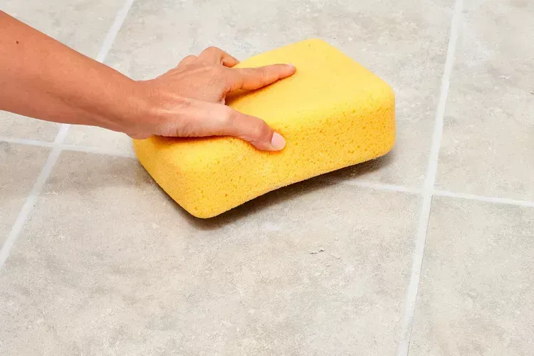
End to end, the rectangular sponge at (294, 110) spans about eighteen centimetres.
